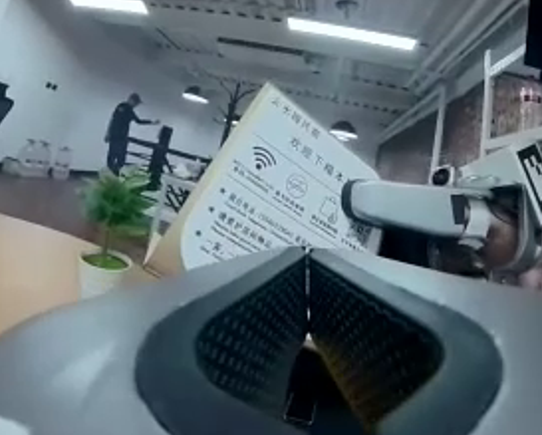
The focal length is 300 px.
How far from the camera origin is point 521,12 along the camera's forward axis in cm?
189.4

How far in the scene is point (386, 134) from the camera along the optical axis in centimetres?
503.0

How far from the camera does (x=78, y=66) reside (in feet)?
14.23

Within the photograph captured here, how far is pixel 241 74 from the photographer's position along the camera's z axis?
16.130ft

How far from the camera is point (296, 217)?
0.597ft

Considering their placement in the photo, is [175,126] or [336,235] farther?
[175,126]

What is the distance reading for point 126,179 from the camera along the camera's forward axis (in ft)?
2.03

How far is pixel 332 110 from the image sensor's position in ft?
16.48

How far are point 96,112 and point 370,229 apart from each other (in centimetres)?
614.0

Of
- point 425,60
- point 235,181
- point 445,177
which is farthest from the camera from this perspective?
point 425,60

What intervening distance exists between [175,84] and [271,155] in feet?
18.67

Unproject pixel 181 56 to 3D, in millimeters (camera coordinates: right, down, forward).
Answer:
(-1731, -2831, 4862)

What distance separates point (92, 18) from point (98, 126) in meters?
2.00

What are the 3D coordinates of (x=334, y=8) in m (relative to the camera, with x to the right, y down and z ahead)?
(0.797, -2.587, 3.080)

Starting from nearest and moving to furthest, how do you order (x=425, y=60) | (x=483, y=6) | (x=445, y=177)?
(x=445, y=177) < (x=483, y=6) < (x=425, y=60)

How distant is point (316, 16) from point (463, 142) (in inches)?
105.00

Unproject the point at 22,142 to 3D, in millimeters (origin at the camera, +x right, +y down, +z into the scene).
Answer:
(-3791, -823, 3864)

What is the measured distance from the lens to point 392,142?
527.7 cm

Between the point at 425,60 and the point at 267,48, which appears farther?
the point at 267,48

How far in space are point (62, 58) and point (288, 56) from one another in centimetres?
390.8

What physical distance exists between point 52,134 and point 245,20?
3.70 meters

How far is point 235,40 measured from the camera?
14.444 feet

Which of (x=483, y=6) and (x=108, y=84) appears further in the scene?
(x=108, y=84)
